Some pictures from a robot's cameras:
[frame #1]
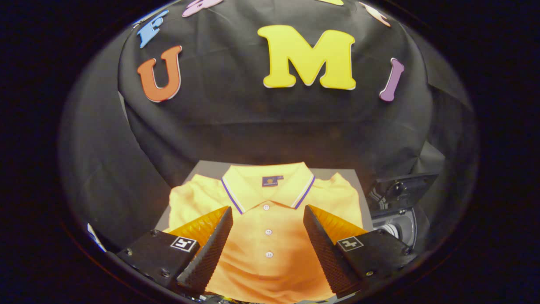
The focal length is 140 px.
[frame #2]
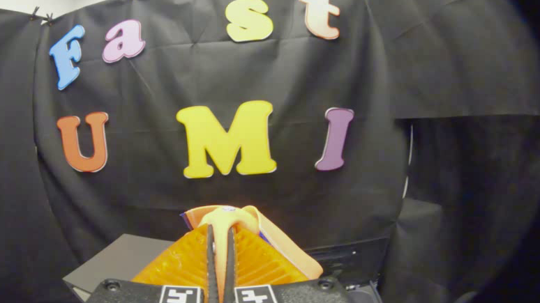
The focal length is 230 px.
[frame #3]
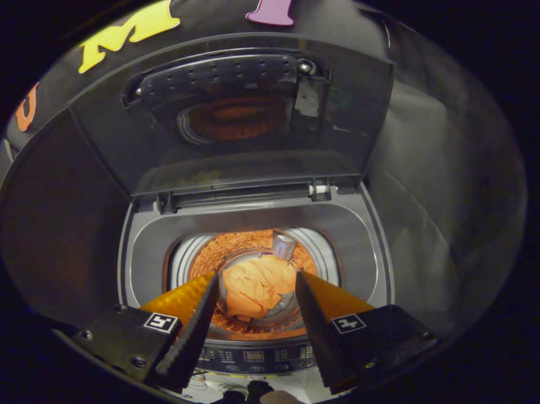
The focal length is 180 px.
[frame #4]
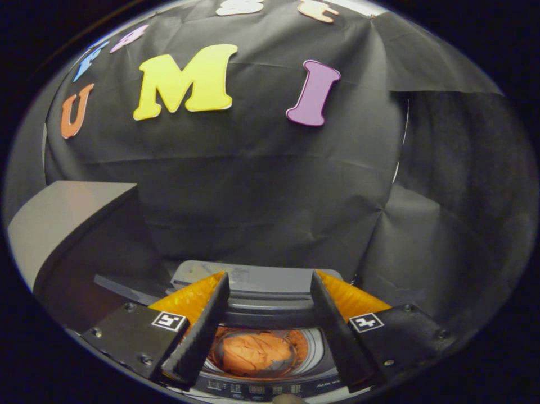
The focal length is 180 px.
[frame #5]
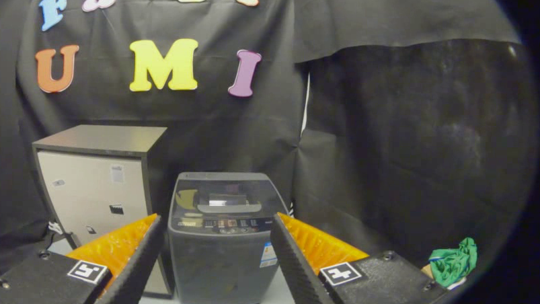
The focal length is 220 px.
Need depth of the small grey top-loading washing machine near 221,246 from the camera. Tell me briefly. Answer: Roughly 590 millimeters from the viewpoint.
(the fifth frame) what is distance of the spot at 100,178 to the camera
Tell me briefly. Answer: Roughly 450 millimeters.
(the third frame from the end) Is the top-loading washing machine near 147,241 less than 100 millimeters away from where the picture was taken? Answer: Nope
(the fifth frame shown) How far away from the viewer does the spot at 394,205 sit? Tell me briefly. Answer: Maybe 726 millimeters.
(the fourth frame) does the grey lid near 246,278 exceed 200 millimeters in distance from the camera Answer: Yep
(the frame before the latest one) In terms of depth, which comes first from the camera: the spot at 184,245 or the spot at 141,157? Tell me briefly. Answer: The spot at 141,157, I think.
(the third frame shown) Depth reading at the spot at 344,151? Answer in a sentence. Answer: The spot at 344,151 sits about 222 millimeters away.
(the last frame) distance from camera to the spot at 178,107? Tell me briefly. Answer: Estimated at 1045 millimeters.
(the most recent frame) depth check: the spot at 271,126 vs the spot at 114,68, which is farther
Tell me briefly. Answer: Probably the spot at 271,126.
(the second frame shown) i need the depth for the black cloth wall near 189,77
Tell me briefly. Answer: Looks like 769 millimeters.
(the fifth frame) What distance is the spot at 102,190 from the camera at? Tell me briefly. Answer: Depth: 464 millimeters.
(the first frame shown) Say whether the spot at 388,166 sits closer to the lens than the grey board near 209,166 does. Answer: Nope
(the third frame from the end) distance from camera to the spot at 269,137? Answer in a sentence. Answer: That's 199 millimeters.
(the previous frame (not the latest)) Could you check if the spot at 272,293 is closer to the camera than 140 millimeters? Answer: Nope
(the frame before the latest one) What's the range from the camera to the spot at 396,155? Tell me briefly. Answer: About 511 millimeters.
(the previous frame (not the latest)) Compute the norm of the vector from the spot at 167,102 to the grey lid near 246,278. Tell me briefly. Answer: Best guess: 646 millimeters.
